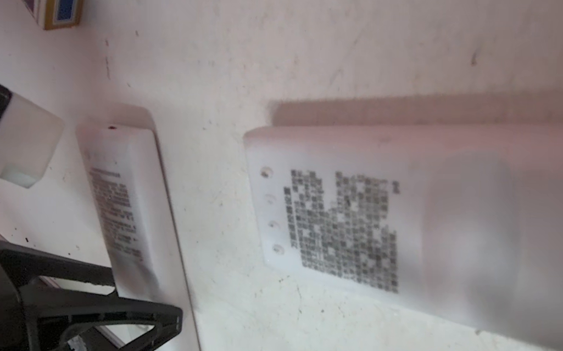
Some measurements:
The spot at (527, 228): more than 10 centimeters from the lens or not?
Nope
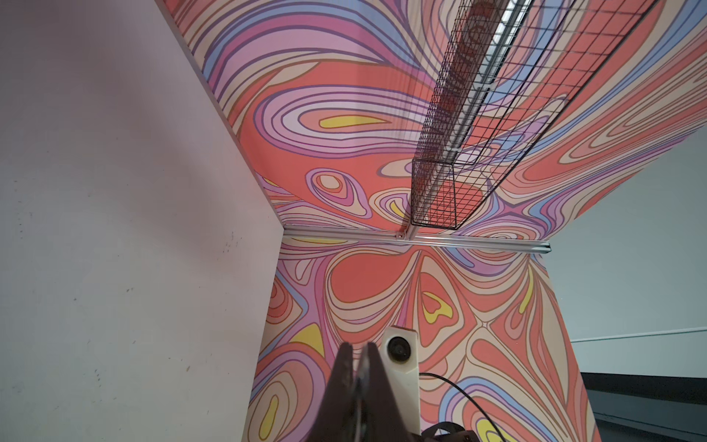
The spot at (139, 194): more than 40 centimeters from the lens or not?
Nope
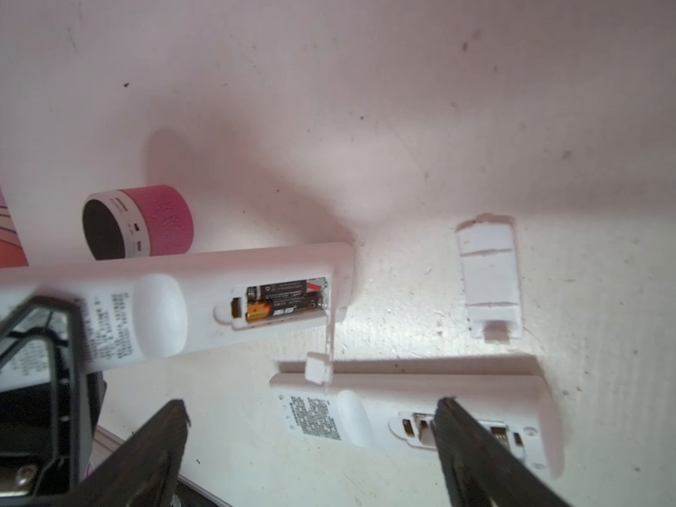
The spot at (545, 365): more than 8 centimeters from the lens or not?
Yep
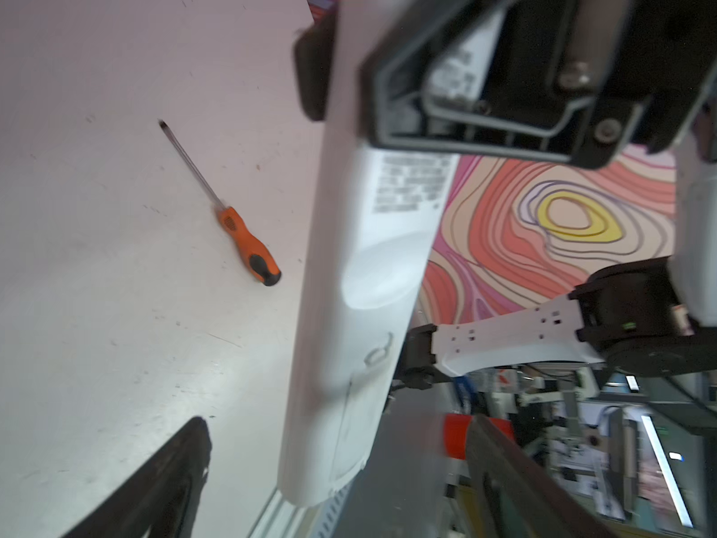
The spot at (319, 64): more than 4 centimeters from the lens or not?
Yep
